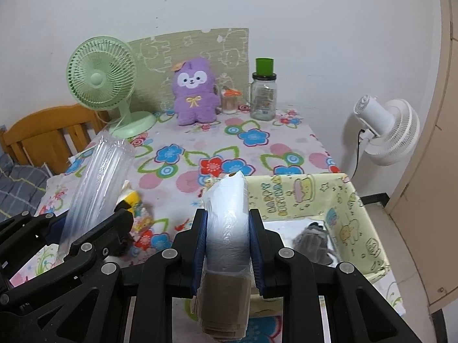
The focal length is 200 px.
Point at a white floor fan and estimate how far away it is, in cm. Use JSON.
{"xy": [387, 131], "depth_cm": 55.3}
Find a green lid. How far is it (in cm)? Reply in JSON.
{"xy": [264, 67], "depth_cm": 50.5}
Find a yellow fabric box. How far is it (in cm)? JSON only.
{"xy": [351, 202], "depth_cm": 21.6}
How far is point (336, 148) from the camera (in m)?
0.840
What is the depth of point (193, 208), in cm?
34.1
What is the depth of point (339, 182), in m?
0.247
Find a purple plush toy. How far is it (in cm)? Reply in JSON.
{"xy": [194, 92], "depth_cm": 55.8}
